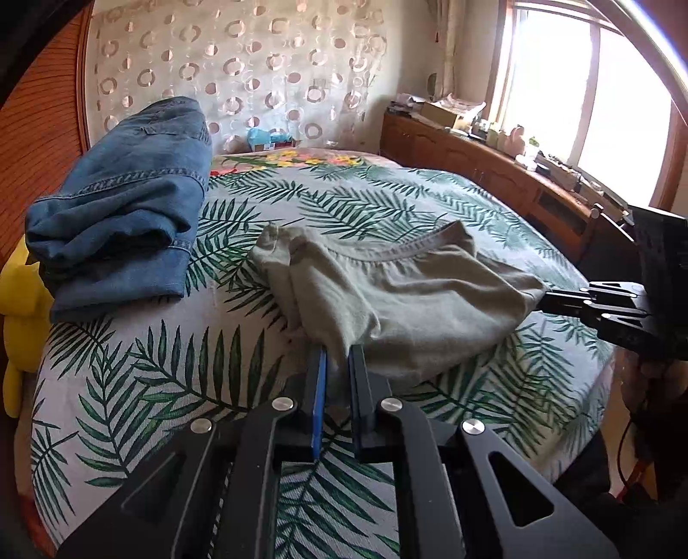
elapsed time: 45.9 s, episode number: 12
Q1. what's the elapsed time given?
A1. 45.9 s

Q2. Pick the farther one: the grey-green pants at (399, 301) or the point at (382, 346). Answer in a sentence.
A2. From the camera's viewpoint, the farther of the grey-green pants at (399, 301) and the point at (382, 346) is the grey-green pants at (399, 301).

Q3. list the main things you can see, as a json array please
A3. ["bed", "leaf-print bed cover", "grey-green garment", "folded blue jeans", "black grippers", "wooden cabinet", "window", "patterned curtain", "yellow object"]

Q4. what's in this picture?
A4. a grey-green piece of clothing and some folded blue jeans are lying on a bed with a leaf-print cover, with black gripper jaws in the foreground.

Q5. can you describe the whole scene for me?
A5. it's a bedroom with a bed covered in a white sheet with green leaves, and a grey-green garment and folded blue jeans are on top of it. black gripper jaws reach in from the bottom, and another black gripper is touching the garment from the right. behind the bed there's a curtain with circles on it, and a cluttered wooden cabinet runs along under a bright window.

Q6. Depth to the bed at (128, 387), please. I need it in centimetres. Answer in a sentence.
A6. The camera is separated from the bed at (128, 387) by 12.3 centimetres.

